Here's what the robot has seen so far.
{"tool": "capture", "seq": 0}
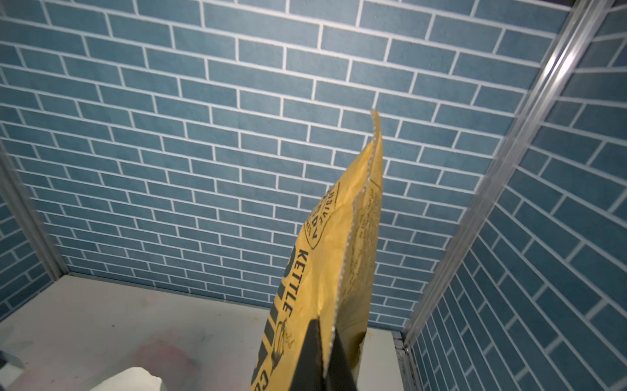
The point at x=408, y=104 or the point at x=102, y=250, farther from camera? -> the point at x=102, y=250
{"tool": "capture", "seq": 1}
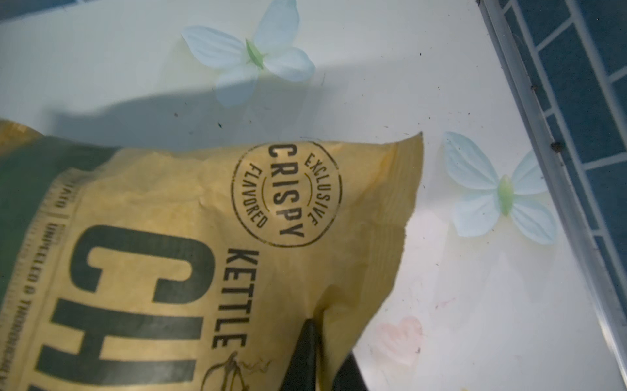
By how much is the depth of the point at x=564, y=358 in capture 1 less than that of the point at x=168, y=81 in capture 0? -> 28.4 centimetres
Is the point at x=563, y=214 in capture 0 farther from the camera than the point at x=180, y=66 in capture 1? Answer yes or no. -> yes
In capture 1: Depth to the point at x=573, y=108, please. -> 22.0 centimetres
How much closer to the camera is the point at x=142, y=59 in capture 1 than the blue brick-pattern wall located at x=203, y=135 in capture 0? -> 30.7 centimetres
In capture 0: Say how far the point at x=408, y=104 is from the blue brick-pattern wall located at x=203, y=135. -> 45.2 centimetres
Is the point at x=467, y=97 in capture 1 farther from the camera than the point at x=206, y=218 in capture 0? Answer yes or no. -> no
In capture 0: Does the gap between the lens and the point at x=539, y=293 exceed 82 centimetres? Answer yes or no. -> no
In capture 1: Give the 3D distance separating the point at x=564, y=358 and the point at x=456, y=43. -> 26.2 centimetres
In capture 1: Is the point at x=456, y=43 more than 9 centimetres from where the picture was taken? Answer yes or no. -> yes
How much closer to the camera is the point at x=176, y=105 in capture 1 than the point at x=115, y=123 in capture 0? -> 31.9 centimetres
